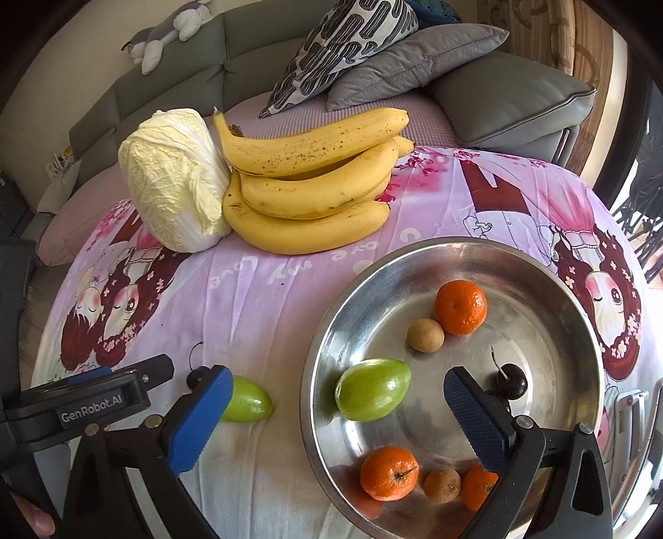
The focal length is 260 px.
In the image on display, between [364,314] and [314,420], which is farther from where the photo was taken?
[364,314]

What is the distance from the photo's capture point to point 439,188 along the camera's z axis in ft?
0.891

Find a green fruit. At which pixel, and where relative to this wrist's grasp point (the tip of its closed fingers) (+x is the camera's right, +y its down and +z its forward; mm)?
[247, 400], offset (-64, 40, 32)

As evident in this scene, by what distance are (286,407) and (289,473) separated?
0.052 metres

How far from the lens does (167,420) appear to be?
63 mm

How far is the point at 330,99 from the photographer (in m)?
0.411

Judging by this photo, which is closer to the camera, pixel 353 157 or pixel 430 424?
pixel 430 424

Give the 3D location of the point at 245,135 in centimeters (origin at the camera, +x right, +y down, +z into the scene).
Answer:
(-19.1, -33.1, 43.9)

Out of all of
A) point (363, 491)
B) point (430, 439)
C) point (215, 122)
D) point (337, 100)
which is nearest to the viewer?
point (363, 491)

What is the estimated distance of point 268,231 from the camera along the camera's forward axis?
9.28 inches

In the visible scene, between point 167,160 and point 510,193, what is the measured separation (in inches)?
14.94

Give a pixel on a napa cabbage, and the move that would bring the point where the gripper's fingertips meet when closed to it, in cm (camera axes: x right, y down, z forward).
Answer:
(174, 183), offset (-14.2, -13.2, 4.5)

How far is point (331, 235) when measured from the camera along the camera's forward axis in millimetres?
238

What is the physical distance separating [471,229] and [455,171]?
0.368 ft

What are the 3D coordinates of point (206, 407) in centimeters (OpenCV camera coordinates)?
(-4.9, 4.3, 7.9)

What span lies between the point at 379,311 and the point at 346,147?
0.146 m

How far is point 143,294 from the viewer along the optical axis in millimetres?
262

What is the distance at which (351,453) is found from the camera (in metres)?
0.148

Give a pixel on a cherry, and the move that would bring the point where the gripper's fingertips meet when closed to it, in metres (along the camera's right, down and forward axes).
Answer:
(512, 382), offset (0.120, 0.025, 0.007)

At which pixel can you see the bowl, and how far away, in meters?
(332, 332), 0.173 meters

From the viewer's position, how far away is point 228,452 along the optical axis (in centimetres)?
16.0
